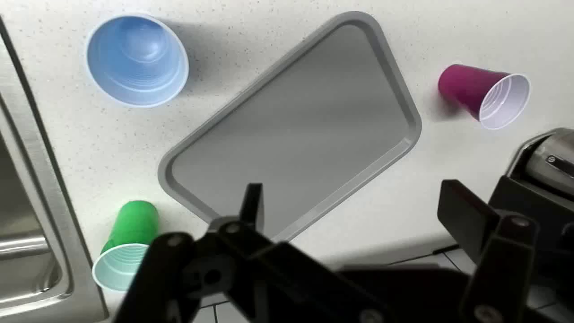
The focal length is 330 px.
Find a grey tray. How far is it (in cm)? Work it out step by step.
Position in the image: (317, 127)
Edge pixels: (203, 218), (396, 64)
Size in pixels = √((396 − 203)² + (218 − 64)²) = 247 px
Physical size ≈ 41.1 cm
Distance from the camera = focal length × physical size ÷ size in pixels = 330 × 41.1 ÷ 247 = 54.9 cm
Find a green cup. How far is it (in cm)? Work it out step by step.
Position in the image: (134, 230)
Edge pixels: (106, 288), (148, 202)
Size in pixels = √((148 − 106)² + (288 − 202)²) = 96 px
Physical size ≈ 13.4 cm
Distance from the camera = focal length × physical size ÷ size in pixels = 330 × 13.4 ÷ 96 = 46.1 cm
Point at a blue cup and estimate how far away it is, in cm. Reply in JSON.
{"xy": [138, 63], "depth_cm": 41.6}
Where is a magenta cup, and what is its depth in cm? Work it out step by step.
Position in the image: (499, 101)
Edge pixels: (478, 121), (486, 70)
Size in pixels = √((486 − 478)² + (121 − 70)²) = 52 px
Physical size ≈ 8.1 cm
Distance from the camera = focal length × physical size ÷ size in pixels = 330 × 8.1 ÷ 52 = 51.4 cm
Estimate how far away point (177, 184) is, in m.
0.529
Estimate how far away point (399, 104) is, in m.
0.586
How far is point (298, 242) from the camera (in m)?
0.693
